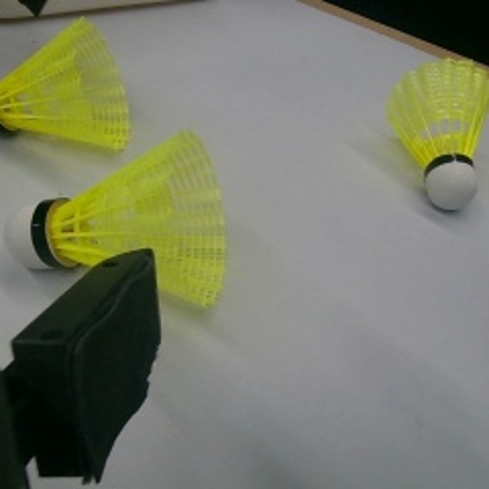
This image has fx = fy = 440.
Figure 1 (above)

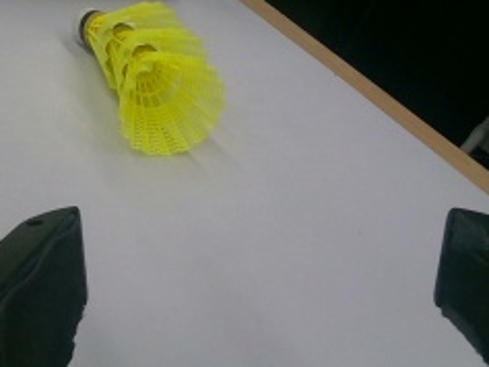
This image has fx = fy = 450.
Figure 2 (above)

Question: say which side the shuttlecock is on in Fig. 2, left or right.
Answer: left

